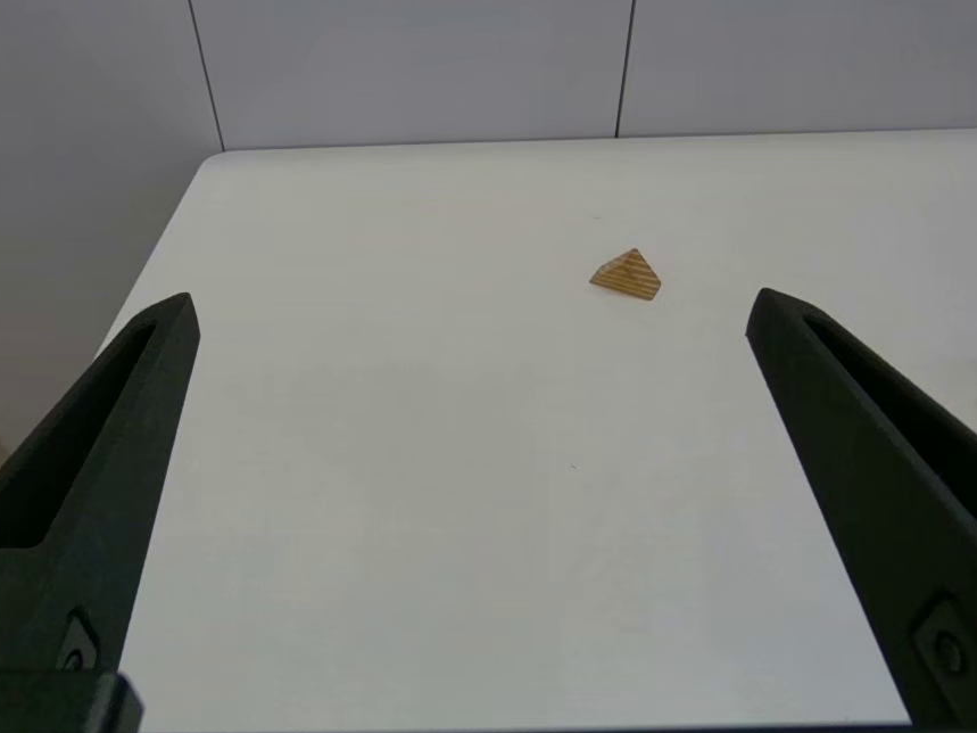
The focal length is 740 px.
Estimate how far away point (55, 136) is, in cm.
71.8
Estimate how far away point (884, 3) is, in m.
0.646
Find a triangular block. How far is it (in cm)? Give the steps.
Position in the image: (629, 277)
Opposite edges: (605, 263), (659, 280)
Apparent size = sqrt((659 - 605)**2 + (280 - 263)**2) = 57 px
Real size ~ 4.1 cm
Distance = focal length * real size / apparent size = 740 * 4.1 / 57 = 53.2 cm
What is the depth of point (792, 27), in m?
0.658
